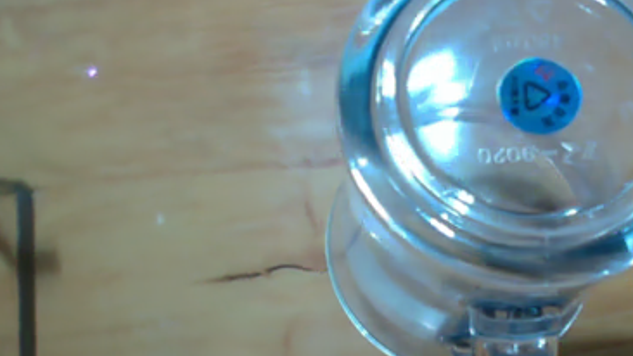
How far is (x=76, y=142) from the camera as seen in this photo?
0.440m

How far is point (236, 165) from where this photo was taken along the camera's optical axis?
42.6 centimetres

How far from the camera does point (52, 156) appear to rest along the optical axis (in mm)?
442

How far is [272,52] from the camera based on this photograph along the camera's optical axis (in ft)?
1.396

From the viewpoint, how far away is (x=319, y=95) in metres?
0.421

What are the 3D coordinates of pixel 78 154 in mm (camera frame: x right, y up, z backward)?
(-130, 12, -440)

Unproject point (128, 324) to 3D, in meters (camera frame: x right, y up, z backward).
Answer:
(-0.103, -0.080, -0.432)

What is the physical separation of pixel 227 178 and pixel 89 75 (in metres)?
0.096

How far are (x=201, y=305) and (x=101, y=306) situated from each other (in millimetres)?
56

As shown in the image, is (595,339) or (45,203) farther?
(45,203)

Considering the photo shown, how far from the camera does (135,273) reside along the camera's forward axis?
43.3 centimetres

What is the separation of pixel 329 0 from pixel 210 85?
79 millimetres

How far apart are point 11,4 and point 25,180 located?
97 millimetres

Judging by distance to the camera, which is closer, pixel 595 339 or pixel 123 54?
pixel 595 339

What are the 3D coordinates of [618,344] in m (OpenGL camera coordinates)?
(0.155, -0.086, -0.391)

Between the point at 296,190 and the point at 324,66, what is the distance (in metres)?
0.068

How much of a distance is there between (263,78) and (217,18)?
0.042m

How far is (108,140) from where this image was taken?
17.24 inches

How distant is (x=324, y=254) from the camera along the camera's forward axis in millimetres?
415

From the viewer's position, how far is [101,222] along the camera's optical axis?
1.432ft
